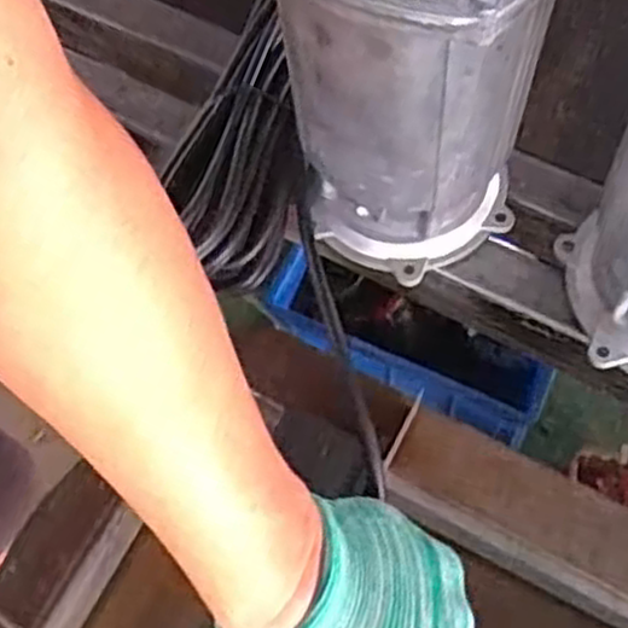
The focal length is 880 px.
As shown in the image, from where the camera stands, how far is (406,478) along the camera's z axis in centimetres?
48.3

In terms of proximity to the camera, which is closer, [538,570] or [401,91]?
[401,91]

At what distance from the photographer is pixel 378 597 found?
1.249 ft

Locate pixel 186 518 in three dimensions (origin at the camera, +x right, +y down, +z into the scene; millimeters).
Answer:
(-44, 70, 320)

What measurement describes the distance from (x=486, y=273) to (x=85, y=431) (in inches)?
11.73

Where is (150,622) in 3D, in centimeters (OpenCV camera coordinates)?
(-10.0, 18.7, 57.3)

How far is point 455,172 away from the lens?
1.423 feet

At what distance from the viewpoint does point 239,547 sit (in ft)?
1.093

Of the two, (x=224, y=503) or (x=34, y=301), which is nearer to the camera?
(x=34, y=301)

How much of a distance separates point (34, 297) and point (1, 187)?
0.114ft

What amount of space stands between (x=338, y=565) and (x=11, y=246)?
0.668ft

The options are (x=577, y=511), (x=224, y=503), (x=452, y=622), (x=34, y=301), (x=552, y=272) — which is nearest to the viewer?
(x=34, y=301)

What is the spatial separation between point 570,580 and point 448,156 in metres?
0.230

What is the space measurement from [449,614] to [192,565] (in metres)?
0.118

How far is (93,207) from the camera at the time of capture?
247 mm

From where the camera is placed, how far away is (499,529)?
46.6 cm

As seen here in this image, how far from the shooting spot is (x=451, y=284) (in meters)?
0.535

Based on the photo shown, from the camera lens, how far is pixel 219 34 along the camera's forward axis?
1.986 feet

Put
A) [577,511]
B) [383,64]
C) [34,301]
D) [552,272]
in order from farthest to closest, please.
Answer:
[552,272] → [577,511] → [383,64] → [34,301]

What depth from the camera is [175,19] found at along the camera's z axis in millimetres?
613

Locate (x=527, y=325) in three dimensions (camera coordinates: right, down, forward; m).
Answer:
(0.126, 0.006, 0.525)

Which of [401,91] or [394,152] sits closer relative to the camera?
[401,91]

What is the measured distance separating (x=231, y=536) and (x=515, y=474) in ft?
0.676
